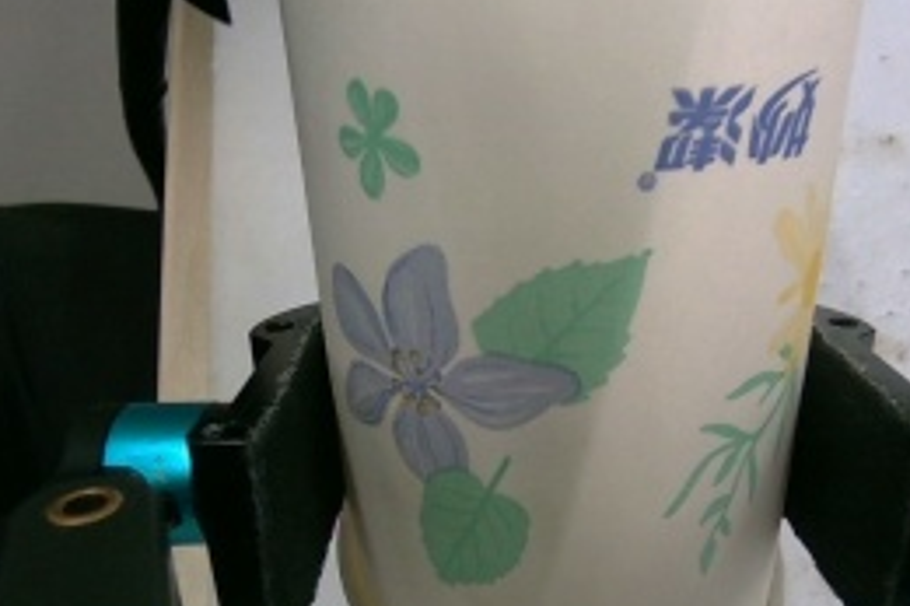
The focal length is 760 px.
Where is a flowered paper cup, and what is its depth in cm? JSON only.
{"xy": [565, 274], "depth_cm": 7.0}
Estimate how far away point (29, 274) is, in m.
0.316
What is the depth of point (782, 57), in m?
0.065
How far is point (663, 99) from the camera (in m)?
0.063
